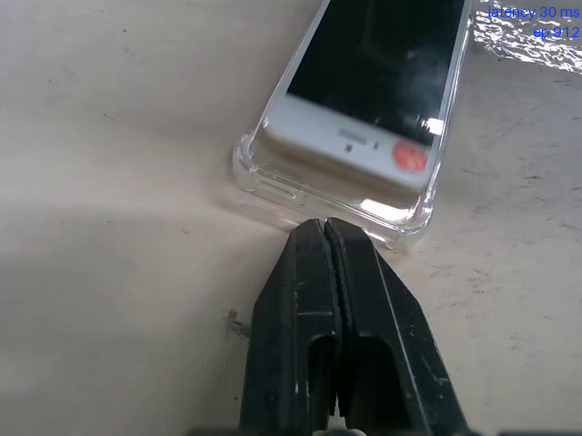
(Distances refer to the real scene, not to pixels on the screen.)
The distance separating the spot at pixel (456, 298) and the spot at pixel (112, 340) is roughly 4 inches.
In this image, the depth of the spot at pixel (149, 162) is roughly 4 inches.
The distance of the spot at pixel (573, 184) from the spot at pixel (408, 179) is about 3 inches.
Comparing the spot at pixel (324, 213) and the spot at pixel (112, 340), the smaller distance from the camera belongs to the spot at pixel (112, 340).
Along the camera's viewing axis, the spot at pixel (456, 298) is 4 inches out.
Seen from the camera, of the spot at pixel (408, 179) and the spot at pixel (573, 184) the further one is the spot at pixel (573, 184).
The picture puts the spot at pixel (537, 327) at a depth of 4 inches.
